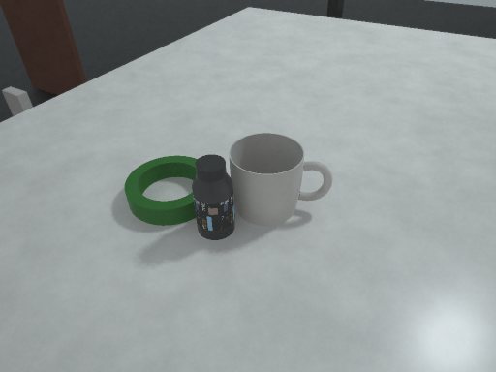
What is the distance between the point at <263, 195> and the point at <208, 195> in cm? 6
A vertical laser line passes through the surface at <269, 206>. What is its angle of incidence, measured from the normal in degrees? 86
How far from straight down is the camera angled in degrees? 51
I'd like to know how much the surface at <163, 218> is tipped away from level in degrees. 90
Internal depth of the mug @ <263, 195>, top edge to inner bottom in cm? 7
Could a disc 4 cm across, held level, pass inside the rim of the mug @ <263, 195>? Yes.
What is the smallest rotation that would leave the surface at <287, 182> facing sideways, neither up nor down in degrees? 1
